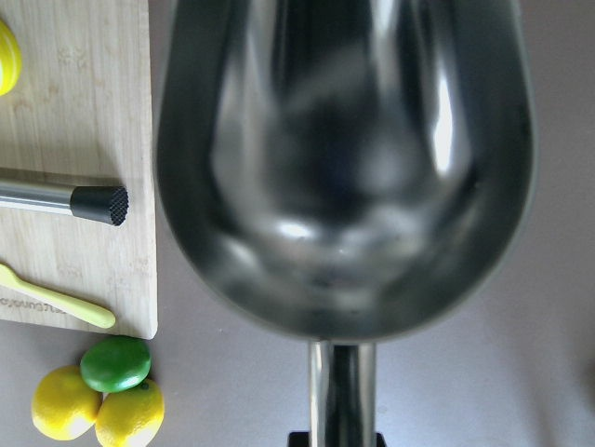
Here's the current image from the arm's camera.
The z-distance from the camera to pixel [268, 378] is 0.459m.
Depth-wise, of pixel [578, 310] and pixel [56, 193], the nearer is pixel [56, 193].
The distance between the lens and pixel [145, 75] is 0.321m.
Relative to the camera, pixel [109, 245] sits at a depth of 0.378m.
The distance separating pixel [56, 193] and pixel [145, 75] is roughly 0.115m.
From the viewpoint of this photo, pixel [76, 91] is 0.322m away.
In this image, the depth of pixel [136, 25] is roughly 0.301m.
